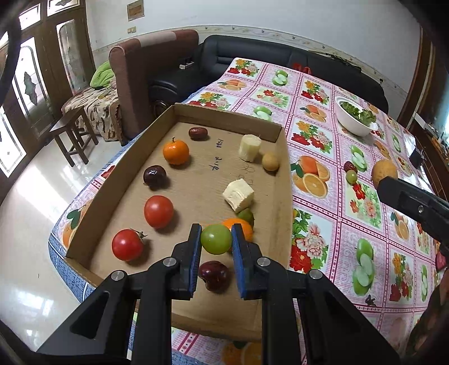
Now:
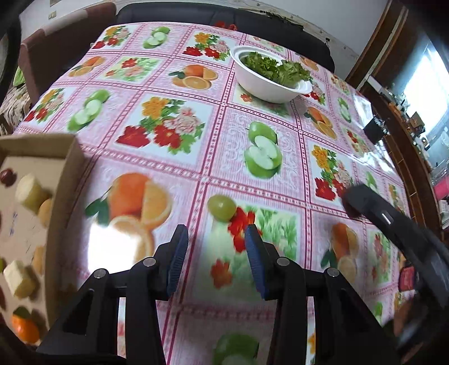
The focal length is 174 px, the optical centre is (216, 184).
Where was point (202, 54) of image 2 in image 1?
[313, 98]
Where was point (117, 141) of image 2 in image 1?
[291, 139]
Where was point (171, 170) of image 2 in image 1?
[324, 159]
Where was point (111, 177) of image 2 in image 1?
[297, 155]
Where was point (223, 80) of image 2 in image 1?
[329, 118]
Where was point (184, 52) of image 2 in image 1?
[302, 94]
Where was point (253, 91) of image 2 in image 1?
[348, 127]
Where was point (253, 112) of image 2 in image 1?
[350, 139]
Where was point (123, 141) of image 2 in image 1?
[295, 140]
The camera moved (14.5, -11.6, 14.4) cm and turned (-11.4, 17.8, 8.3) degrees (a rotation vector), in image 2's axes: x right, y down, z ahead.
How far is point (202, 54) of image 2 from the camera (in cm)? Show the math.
In image 1: (313, 98)
Lens distortion: too large to triangulate
Depth by eye ≈ 27.9 cm
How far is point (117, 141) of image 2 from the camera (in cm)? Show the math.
In image 1: (291, 139)
Lens distortion: too large to triangulate
Depth by eye ≈ 16.9 cm
